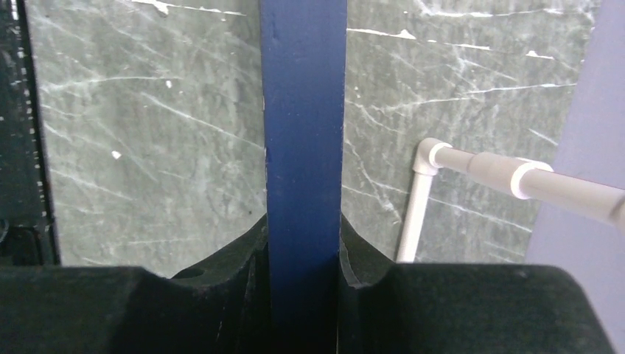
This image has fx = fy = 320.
Q: Less than 30 centimetres from the camera: is that where the spot at pixel (422, 42) is?
A: No.
Q: Which is the far one, the spot at pixel (504, 44) or the spot at pixel (65, 122)?
A: The spot at pixel (504, 44).
Q: For my depth test, please say which of the spot at pixel (492, 110) and the spot at pixel (95, 130) is the farther object.
A: The spot at pixel (492, 110).
Q: Which is further off, the spot at pixel (119, 296) or the spot at pixel (547, 226)?
A: The spot at pixel (547, 226).
Q: So how far is the spot at pixel (504, 44) from the spot at pixel (95, 130)? Roughly is fine. Don't use digits.
A: Fifty-three centimetres.
Q: The spot at pixel (119, 296) from the spot at pixel (422, 42), distance? Roughly is fine. Don't use digits.
A: Forty-five centimetres.
